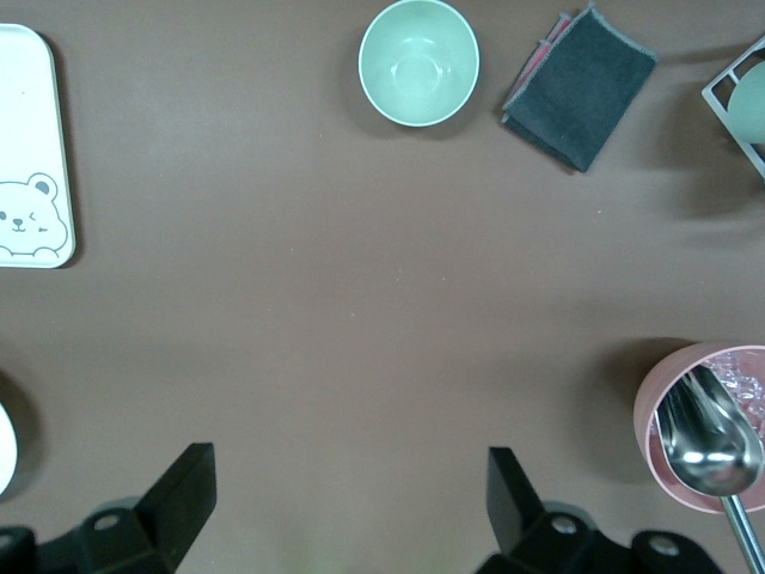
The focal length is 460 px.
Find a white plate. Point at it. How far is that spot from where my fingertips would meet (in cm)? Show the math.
Where the fingertips would meet: pixel (355, 457), depth ≈ 16.4 cm
White plate: pixel (36, 206), depth ≈ 54.3 cm
Forward = object depth − fingertip depth = 54.3 − 16.4 = 37.9 cm
Right of the fingertips ≈ -40.3 cm
Down from the fingertips ≈ -15.8 cm
Distance = √(forward² + right² + down²) = √(37.9² + (-40.3)² + (-15.8)²) = 57.5 cm
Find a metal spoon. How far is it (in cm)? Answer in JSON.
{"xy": [713, 447], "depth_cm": 51.4}
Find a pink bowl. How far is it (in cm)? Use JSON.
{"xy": [684, 359], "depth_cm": 49.2}
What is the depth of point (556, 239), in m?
0.536
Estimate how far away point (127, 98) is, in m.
0.518
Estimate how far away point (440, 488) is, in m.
0.604
